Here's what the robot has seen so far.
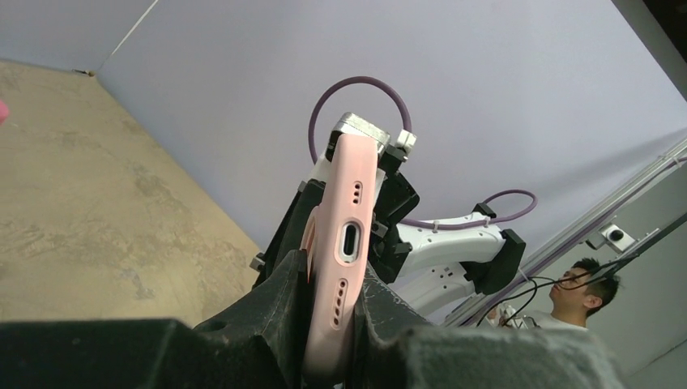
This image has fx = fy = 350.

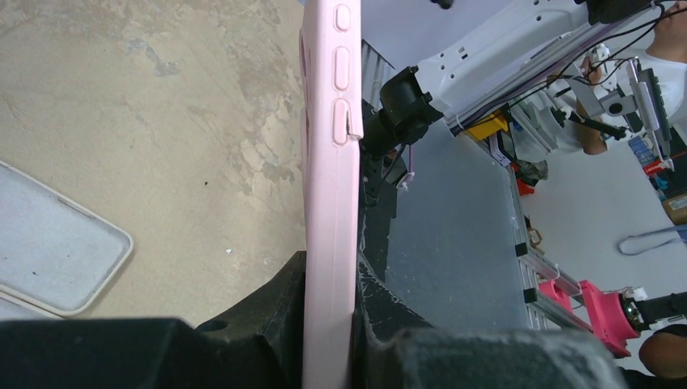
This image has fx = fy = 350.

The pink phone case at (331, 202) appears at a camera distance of 8.1 centimeters.
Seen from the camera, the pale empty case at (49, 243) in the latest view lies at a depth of 26.3 centimeters.
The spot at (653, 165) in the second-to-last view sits 77.0 centimeters from the camera.
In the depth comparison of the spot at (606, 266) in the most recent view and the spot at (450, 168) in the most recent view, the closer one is the spot at (450, 168) in the most recent view.
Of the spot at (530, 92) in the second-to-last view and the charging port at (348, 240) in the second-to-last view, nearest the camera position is the charging port at (348, 240) in the second-to-last view.
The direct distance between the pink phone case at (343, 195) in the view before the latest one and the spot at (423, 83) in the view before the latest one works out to 74.3 centimeters.
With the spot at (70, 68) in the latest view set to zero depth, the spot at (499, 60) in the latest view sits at 8.9 centimeters.
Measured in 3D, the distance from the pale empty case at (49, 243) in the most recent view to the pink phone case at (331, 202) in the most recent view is 29.2 centimeters.
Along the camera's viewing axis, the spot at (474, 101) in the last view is 82.4 centimeters out.
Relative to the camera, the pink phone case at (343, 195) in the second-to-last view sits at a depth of 8.3 centimeters.
